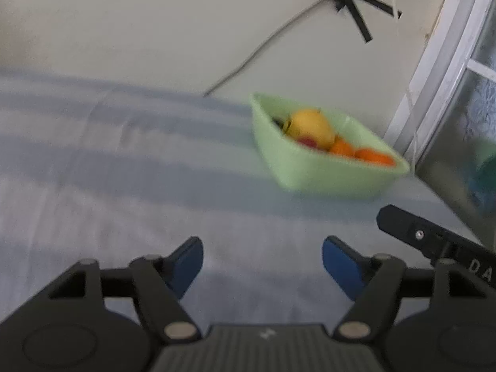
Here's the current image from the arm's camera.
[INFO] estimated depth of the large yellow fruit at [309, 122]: 0.33 m.
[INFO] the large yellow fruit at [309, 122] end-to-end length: 0.06 m.
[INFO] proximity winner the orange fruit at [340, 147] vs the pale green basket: The pale green basket.
